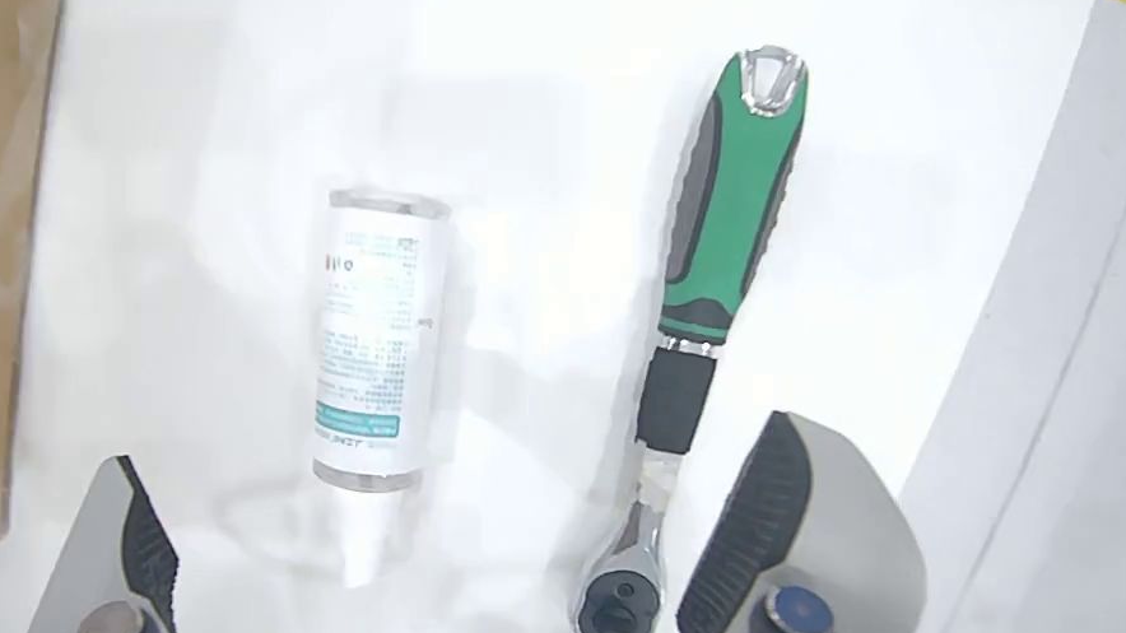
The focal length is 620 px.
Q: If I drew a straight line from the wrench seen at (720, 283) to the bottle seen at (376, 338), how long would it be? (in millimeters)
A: 107 millimeters
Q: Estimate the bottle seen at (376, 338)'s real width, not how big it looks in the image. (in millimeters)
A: 37 millimeters
